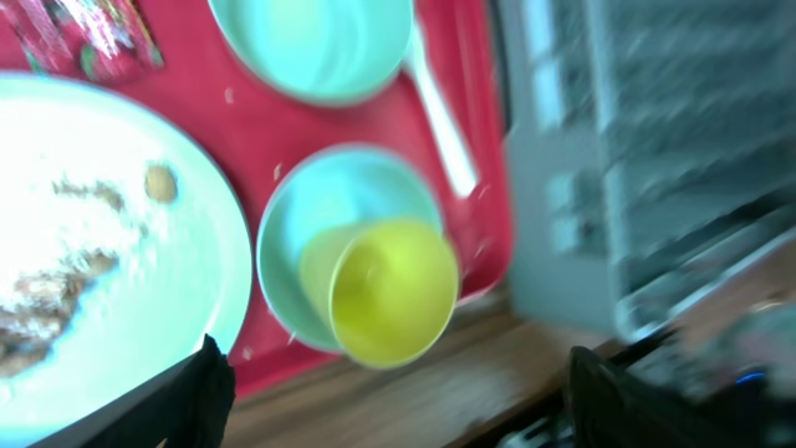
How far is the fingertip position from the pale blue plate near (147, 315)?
The gap is 0.186 meters.

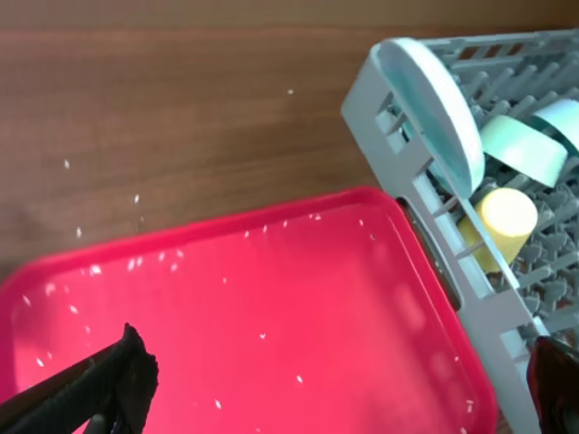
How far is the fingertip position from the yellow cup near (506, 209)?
The gap is 0.351 meters.

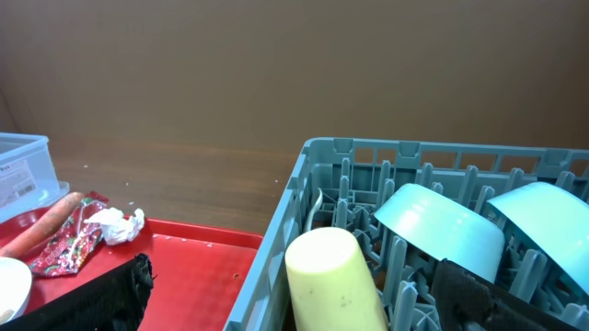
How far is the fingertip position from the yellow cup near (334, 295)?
The gap is 0.128 meters.

